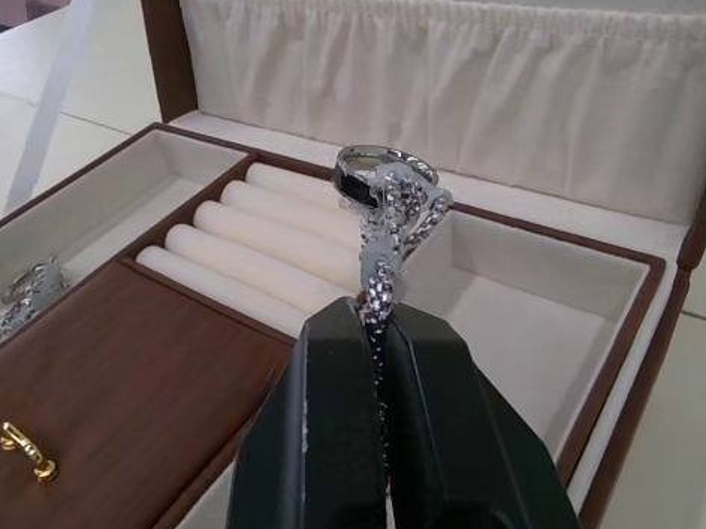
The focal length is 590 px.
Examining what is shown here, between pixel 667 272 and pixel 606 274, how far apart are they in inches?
0.66

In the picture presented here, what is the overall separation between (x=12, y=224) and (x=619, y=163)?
0.690 ft

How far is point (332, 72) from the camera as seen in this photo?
9.00 inches

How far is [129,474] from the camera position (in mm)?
127

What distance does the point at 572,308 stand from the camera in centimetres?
18.8

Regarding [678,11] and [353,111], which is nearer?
[678,11]

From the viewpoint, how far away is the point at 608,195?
19.2cm

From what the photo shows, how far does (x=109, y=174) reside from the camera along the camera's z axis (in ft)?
0.778

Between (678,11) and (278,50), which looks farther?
(278,50)

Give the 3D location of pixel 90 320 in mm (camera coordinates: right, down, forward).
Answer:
(-76, 16, 165)

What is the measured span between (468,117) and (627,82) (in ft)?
0.168

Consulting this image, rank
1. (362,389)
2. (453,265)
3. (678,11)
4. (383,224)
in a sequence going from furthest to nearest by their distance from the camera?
(453,265) > (678,11) > (383,224) > (362,389)

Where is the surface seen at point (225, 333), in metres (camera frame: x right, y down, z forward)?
(-0.034, 0.019, 0.156)

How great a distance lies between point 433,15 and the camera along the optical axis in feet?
0.645

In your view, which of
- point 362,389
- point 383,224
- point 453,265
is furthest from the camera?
point 453,265

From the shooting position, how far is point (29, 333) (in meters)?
0.164

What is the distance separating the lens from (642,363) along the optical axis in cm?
14.1

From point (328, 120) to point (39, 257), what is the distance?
4.97 inches

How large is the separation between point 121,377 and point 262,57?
0.150 m

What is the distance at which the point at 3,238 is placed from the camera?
20.7 centimetres

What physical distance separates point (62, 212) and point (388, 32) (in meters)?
0.142

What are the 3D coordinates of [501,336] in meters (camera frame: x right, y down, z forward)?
(0.045, 0.022, 0.181)
